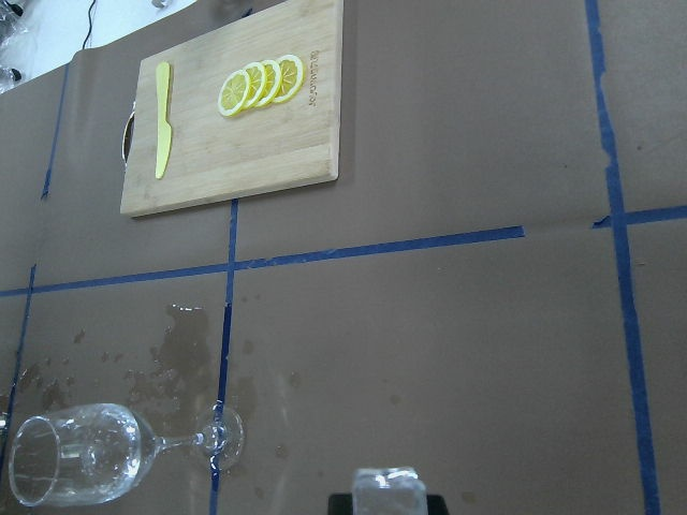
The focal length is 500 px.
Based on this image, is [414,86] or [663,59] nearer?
[663,59]

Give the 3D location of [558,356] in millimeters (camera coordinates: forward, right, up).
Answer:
(391, 168, -79)

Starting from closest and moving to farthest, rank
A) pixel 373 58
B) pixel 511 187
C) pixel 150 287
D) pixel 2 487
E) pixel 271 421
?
pixel 511 187
pixel 271 421
pixel 373 58
pixel 150 287
pixel 2 487

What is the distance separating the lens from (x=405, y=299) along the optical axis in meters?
0.463

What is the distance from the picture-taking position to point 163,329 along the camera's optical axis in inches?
23.81

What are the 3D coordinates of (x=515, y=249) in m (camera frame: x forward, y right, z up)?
(0.425, 0.146, 0.006)

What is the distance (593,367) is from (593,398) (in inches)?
0.91

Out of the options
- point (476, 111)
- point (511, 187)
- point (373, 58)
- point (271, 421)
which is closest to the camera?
point (511, 187)

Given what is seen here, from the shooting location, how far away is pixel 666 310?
14.28 inches

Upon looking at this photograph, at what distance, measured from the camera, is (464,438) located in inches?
16.19

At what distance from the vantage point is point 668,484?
0.340 meters

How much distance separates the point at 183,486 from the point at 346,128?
0.428 meters

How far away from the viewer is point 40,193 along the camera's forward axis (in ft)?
2.657

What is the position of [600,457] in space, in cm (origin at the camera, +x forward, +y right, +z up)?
(36.3, 18.7, -14.8)

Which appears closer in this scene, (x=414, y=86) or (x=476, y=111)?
(x=476, y=111)

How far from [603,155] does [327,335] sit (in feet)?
0.964

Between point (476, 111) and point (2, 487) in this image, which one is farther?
point (2, 487)

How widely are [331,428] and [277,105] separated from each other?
35.9 centimetres

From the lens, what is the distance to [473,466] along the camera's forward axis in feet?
1.322

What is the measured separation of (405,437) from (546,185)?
250mm

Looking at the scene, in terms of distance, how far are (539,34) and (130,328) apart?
570mm

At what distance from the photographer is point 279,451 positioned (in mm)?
491

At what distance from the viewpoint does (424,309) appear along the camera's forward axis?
452 millimetres
